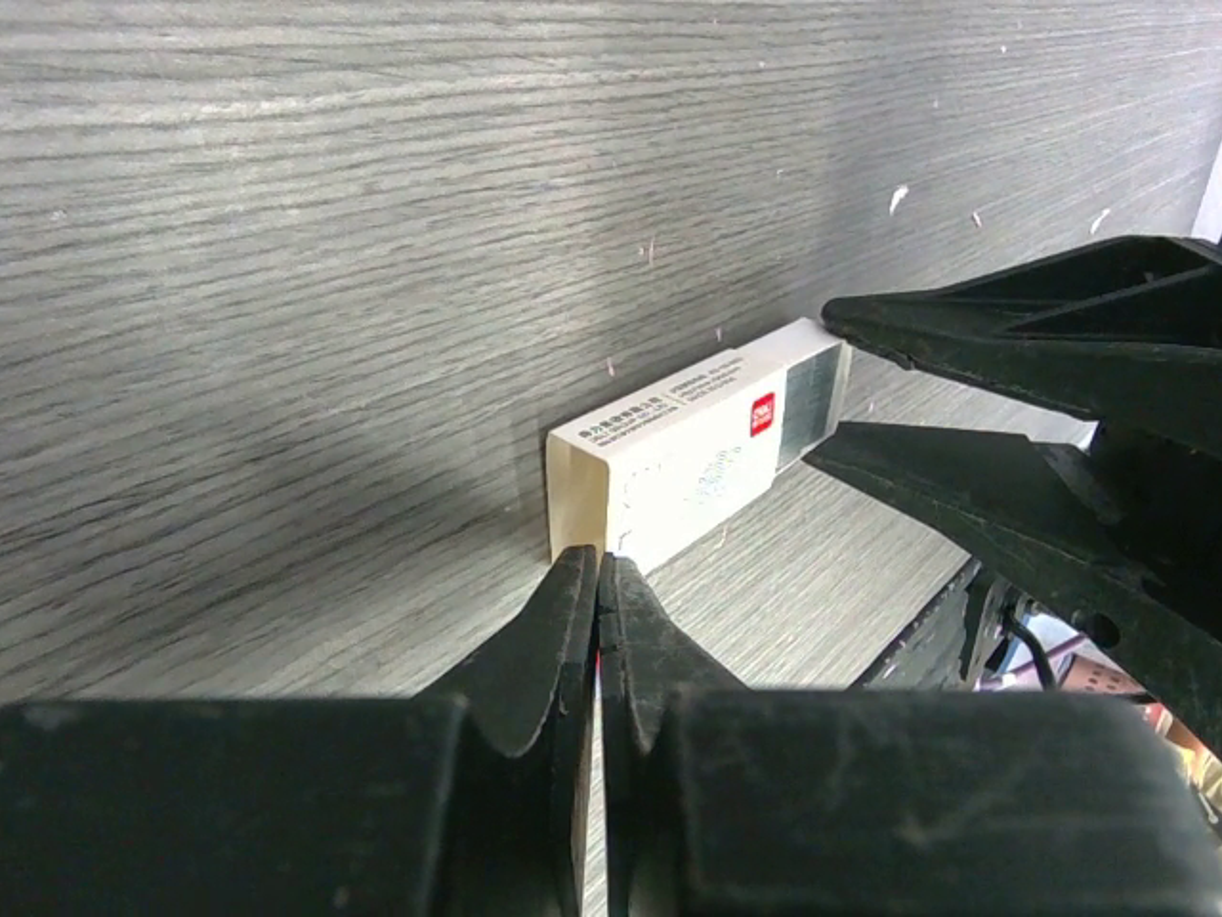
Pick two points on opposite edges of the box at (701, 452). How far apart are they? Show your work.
Real size ~ 3.3 cm
Endpoints: (667, 378), (731, 517)
Size in pixels = sqrt((731 - 667)**2 + (517 - 378)**2) = 153 px
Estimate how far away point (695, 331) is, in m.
0.173
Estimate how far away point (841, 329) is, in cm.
19.0
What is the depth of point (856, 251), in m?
0.215
